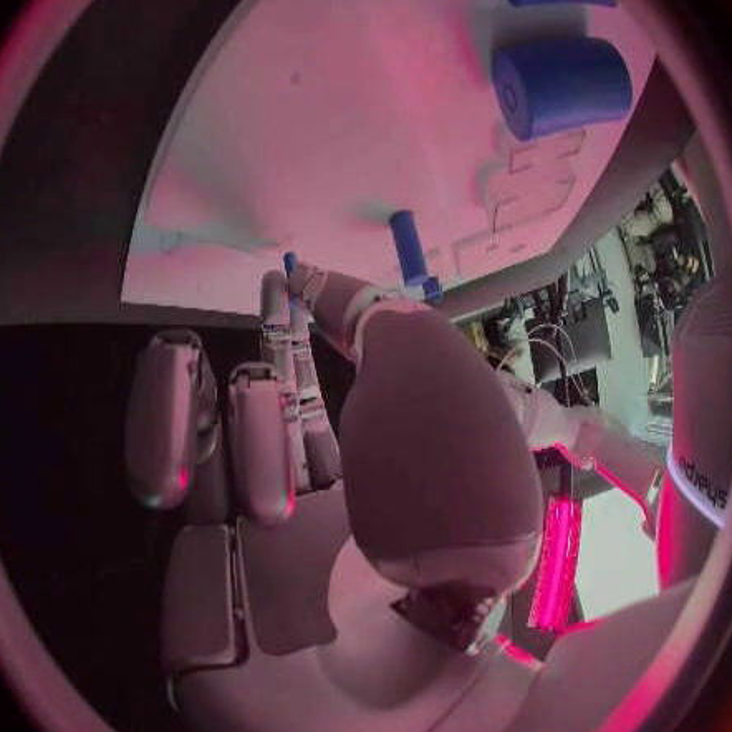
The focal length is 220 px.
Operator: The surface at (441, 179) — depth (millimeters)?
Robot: 119 millimeters
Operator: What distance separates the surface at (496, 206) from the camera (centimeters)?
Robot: 12.6 centimeters
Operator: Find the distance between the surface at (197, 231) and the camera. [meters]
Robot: 0.098 meters
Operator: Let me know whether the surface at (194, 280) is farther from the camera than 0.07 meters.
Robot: Yes
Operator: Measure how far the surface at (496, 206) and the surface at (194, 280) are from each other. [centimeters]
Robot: 23.2 centimeters
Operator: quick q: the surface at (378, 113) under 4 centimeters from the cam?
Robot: No
